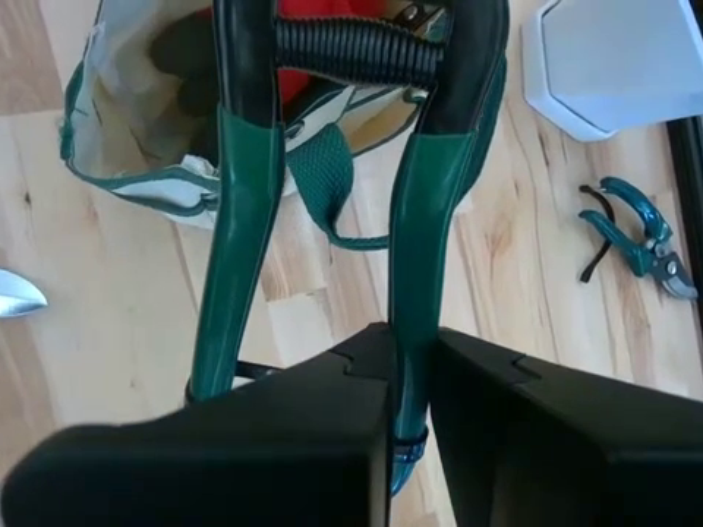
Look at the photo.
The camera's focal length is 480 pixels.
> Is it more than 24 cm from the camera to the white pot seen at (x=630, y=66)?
yes
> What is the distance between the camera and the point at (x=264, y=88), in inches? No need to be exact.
around 3 in
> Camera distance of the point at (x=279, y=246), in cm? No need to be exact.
around 33 cm
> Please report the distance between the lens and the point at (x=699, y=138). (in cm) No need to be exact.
around 43 cm
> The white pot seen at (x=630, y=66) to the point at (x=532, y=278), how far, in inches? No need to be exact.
around 7 in
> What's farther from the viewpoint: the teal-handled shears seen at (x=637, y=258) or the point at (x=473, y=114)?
the teal-handled shears seen at (x=637, y=258)
